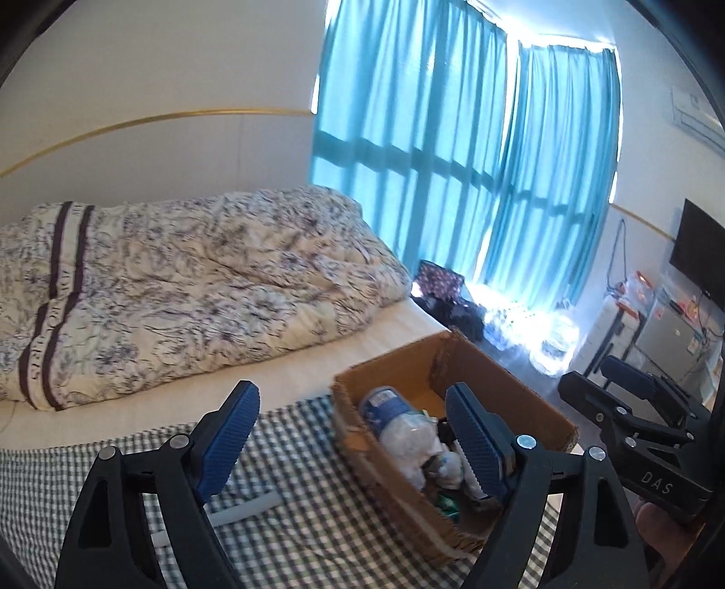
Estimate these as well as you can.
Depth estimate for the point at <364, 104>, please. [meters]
1.139 m.
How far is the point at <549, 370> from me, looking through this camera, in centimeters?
140.8 cm.
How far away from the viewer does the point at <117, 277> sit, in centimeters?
56.3 cm.
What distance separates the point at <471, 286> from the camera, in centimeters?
221.9 cm.
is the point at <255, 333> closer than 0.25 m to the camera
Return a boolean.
False
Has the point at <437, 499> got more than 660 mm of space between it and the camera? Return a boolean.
False
